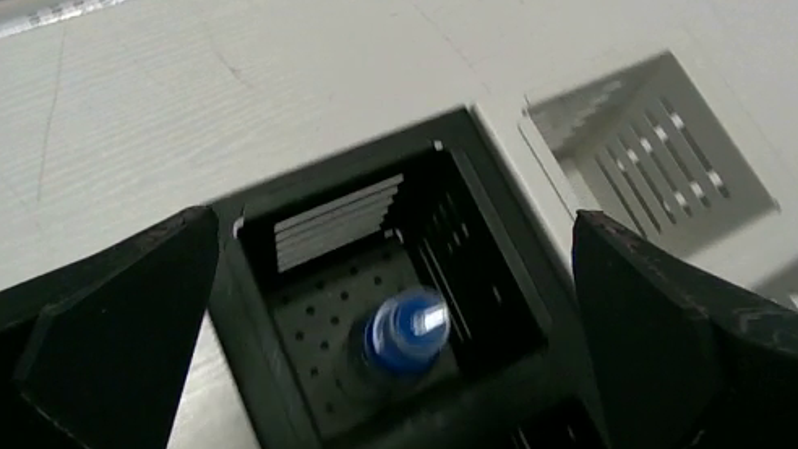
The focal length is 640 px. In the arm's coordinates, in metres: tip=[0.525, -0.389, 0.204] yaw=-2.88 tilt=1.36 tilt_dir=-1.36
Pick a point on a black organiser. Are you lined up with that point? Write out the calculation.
Black organiser: pixel (273, 428)
Spot straight below the gripper: (329, 345)
Offset right in the picture ≈ -0.023 m
Offset up in the picture ≈ -0.042 m
Picture right, in the arm's axes = (cos(yaw), sin(yaw)) = (cos(-2.88), sin(-2.88)) = (-0.966, -0.259)
Picture up, in the arm's axes = (-sin(yaw), cos(yaw)) = (0.259, -0.966)
Move = offset right × picture right + offset up × picture up = -0.023 × (-0.966, -0.259) + (-0.042) × (0.259, -0.966) = (0.011, 0.047) m
Target = tip + move = (0.525, -0.389) + (0.011, 0.047) = (0.536, -0.342) m
Length of the move = √(0.011² + 0.047²) = 0.048 m
Lined up (within 0.02 m)? 0.048 ≥ 0.02, so no
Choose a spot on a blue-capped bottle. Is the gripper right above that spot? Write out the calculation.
Blue-capped bottle: pixel (406, 331)
Spot straight below the gripper: (329, 345)
Offset right in the picture ≈ 0.010 m
Offset up in the picture ≈ -0.017 m, ignoring height (the point only appears above the landing spot because of the viewpoint)
Picture right, in the arm's axes = (cos(yaw), sin(yaw)) = (cos(-2.88), sin(-2.88)) = (-0.966, -0.259)
Picture up, in the arm's axes = (-sin(yaw), cos(yaw)) = (0.259, -0.966)
Move = offset right × picture right + offset up × picture up = 0.010 × (-0.966, -0.259) + (-0.017) × (0.259, -0.966) = (-0.014, 0.014) m
Target = tip + move = (0.525, -0.389) + (-0.014, 0.014) = (0.511, -0.375) m
Length of the move = √((-0.014)² + 0.014²) = 0.01980 m
Lined up (within 0.02 m)? 0.01980 < 0.02, so yes
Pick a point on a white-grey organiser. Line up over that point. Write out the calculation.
White-grey organiser: pixel (646, 164)
Spot straight below the gripper: (329, 345)
Offset right in the picture ≈ 0.137 m
Offset up in the picture ≈ 0.077 m
Picture right, in the arm's axes = (cos(yaw), sin(yaw)) = (cos(-2.88), sin(-2.88)) = (-0.966, -0.259)
Picture up, in the arm's axes = (-sin(yaw), cos(yaw)) = (0.259, -0.966)
Move = offset right × picture right + offset up × picture up = 0.137 × (-0.966, -0.259) + 0.077 × (0.259, -0.966) = (-0.112, -0.110) m
Target = tip + move = (0.525, -0.389) + (-0.112, -0.110) = (0.413, -0.499) m
Length of the move = √((-0.112)² + (-0.110)²) = 0.157 m
Lined up before moving (within 0.02 m)? 0.157 ≥ 0.02, so no
